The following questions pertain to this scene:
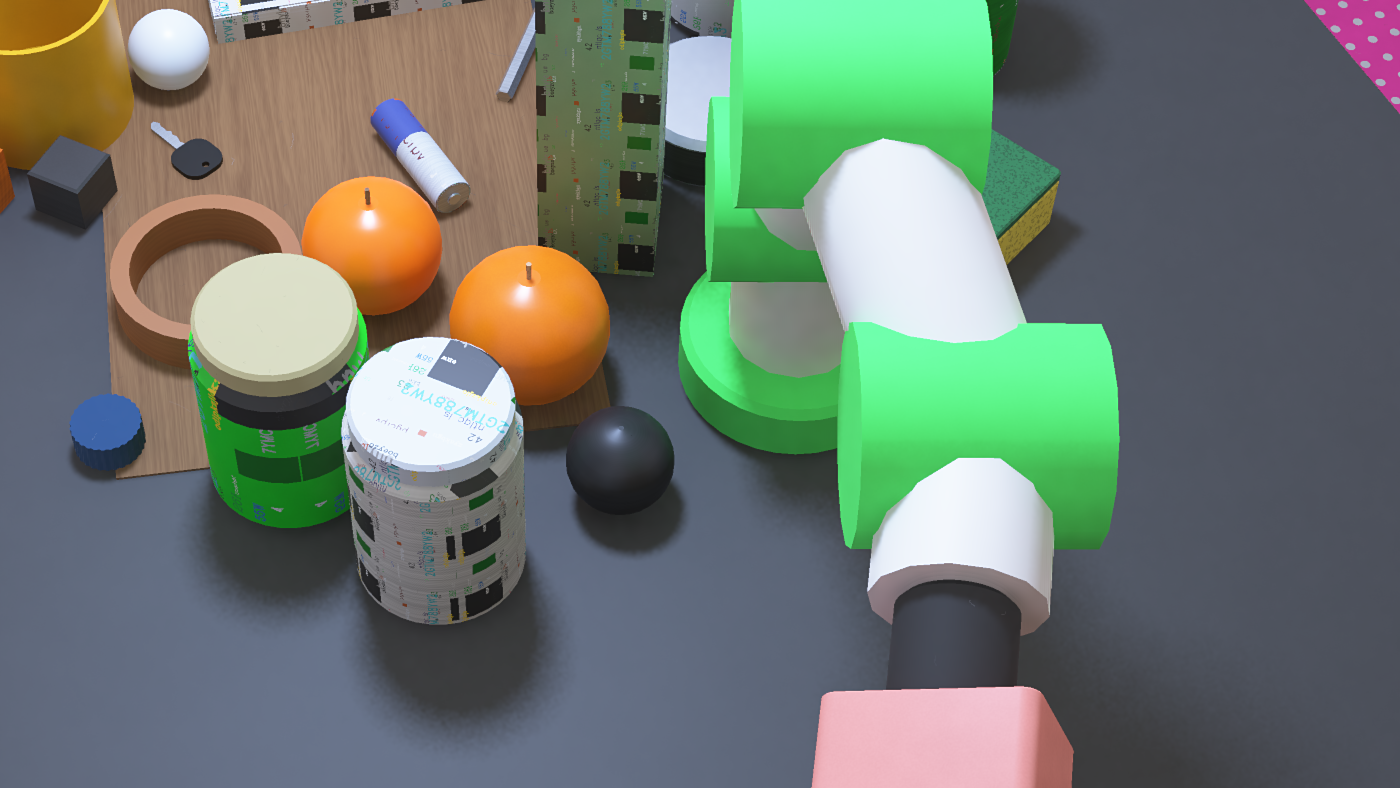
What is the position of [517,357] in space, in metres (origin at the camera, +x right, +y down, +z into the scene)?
(-0.086, -0.017, 1.195)

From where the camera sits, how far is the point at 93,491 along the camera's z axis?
1206 millimetres

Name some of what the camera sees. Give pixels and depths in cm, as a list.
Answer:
- cap [107, 432]: 120.5 cm
- key [191, 154]: 133.2 cm

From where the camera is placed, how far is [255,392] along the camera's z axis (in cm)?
111.1

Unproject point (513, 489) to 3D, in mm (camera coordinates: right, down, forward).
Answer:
(-82, 42, 1116)

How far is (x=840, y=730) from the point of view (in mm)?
867

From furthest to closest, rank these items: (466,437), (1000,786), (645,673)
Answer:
(645,673) → (466,437) → (1000,786)

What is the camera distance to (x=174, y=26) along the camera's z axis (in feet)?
4.38

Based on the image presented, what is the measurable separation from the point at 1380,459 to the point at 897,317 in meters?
0.42

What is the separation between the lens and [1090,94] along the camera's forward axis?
1.39 metres

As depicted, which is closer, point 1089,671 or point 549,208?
point 1089,671

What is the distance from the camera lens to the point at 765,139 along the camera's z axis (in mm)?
934

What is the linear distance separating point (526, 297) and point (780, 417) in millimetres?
134

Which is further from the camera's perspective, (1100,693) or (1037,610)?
(1100,693)

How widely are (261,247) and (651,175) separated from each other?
0.695 feet

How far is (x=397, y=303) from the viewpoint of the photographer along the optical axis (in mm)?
1250

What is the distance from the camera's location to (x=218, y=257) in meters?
1.29

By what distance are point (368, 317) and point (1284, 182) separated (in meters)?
0.49
